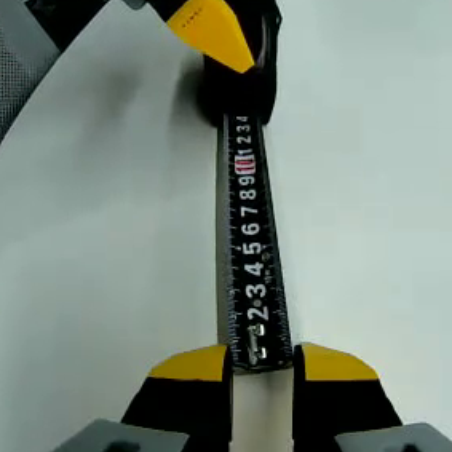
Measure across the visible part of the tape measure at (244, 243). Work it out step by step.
True size ≈ 2.5 cm
Edges: (218, 247), (275, 239)
Apparent size = √((275 − 218)² + (247 − 239)²) = 58 px
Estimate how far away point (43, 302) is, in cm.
12.9
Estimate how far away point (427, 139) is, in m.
0.215
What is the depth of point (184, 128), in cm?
21.1
